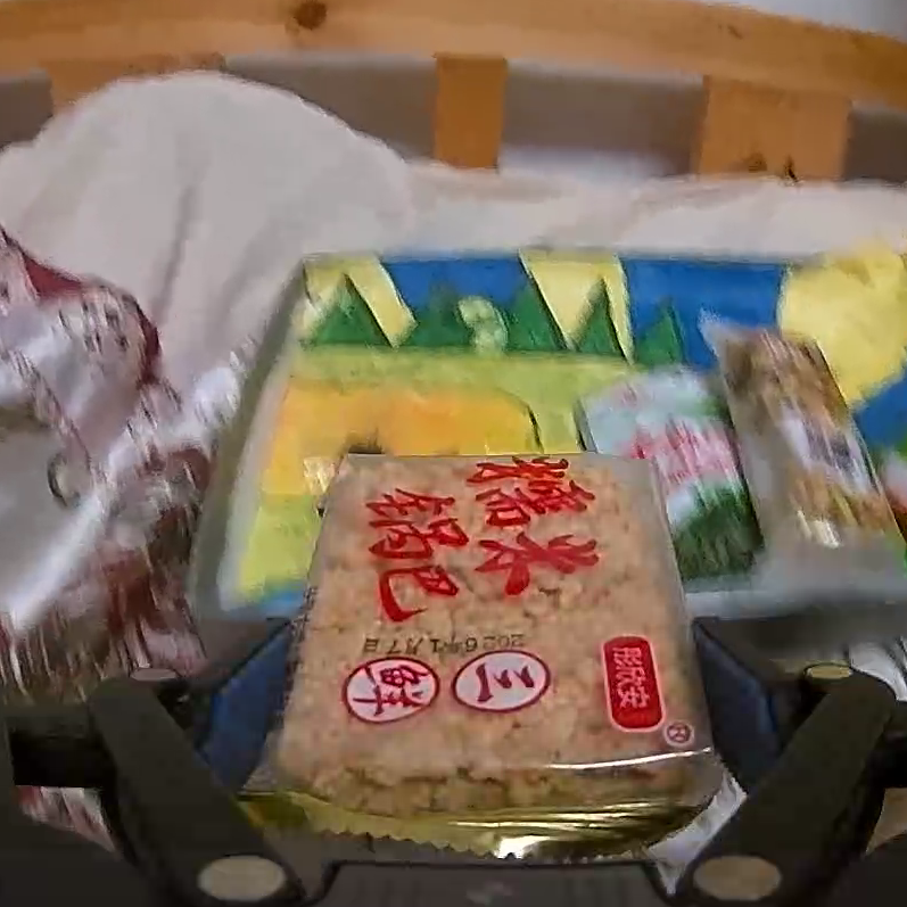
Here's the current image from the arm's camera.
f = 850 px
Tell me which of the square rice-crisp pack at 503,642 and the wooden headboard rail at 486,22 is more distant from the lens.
The wooden headboard rail.
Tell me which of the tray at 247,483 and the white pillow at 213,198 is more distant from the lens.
The white pillow.
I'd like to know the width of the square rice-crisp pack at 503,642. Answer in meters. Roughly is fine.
Just about 0.07 m.
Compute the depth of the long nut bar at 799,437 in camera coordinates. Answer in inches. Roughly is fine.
I'd estimate 11 in.
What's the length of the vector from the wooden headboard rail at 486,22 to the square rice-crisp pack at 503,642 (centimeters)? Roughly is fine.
approx 47 cm
